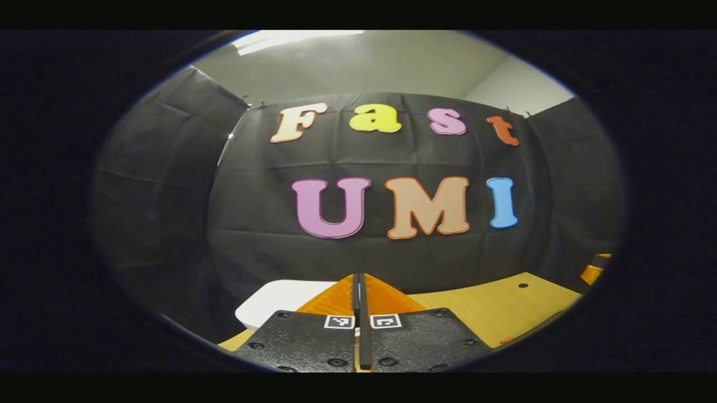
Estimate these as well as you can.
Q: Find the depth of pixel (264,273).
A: About 703 mm.
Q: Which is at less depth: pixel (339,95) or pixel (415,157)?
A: Pixel (415,157).
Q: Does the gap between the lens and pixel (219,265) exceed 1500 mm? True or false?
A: False.
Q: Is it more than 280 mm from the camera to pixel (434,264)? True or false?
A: True.
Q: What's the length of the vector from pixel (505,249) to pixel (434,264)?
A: About 375 mm.
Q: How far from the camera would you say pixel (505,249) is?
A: About 573 mm.
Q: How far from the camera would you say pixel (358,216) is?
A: About 661 mm.
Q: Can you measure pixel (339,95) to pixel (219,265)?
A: About 1246 mm.
